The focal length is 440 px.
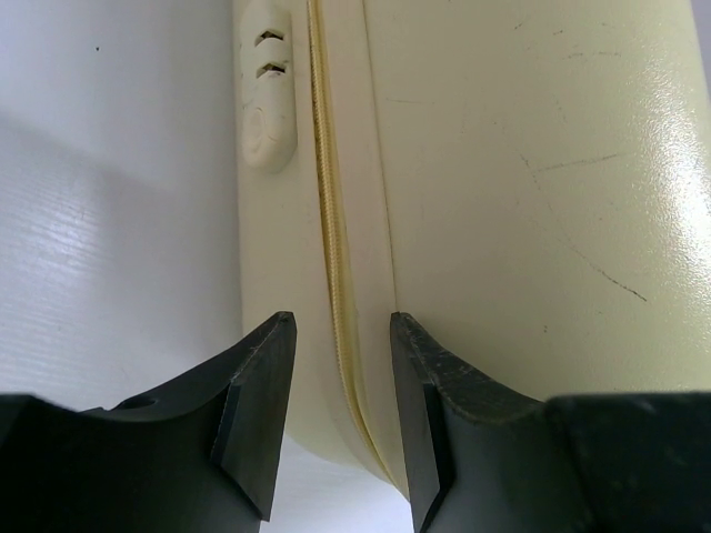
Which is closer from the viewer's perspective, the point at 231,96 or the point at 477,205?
the point at 477,205

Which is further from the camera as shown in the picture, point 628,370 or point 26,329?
point 26,329

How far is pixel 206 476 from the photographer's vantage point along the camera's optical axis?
0.07m

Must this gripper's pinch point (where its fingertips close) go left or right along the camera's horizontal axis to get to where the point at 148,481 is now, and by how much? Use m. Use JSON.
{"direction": "left", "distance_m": 0.020}

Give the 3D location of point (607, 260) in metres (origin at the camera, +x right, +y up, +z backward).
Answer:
(0.074, 0.004, -0.129)

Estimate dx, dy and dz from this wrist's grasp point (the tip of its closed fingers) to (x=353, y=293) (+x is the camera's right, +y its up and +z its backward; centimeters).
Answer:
(0.4, 0.8, -1.4)

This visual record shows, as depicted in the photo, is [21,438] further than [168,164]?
No

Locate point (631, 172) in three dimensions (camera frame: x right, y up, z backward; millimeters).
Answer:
(83, 31, -131)

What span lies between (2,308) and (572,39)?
0.777 ft

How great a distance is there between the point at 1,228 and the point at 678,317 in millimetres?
250

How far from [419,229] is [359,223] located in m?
0.02

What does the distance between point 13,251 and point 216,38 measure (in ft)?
0.55

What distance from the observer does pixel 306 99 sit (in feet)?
0.60

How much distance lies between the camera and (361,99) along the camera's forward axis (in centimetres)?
16.6

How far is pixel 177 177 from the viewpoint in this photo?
0.24 metres

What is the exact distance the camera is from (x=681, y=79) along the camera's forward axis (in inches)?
5.48

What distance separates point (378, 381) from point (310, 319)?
38mm

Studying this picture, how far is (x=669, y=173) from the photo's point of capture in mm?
131

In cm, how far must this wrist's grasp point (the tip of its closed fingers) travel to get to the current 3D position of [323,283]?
2.6

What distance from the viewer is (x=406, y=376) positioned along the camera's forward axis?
10.6 centimetres

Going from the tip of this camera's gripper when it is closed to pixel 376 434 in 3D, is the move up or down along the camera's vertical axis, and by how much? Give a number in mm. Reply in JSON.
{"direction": "down", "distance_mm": 45}

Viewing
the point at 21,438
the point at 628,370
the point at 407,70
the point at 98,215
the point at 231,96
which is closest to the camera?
the point at 21,438

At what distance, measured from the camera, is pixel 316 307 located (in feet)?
0.57

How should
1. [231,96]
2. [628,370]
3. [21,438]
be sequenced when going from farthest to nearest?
[231,96], [628,370], [21,438]

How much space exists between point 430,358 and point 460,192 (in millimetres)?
67

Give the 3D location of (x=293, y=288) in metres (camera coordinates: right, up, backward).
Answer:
(-0.027, -0.007, -0.185)

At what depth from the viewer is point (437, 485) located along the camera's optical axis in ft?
0.21
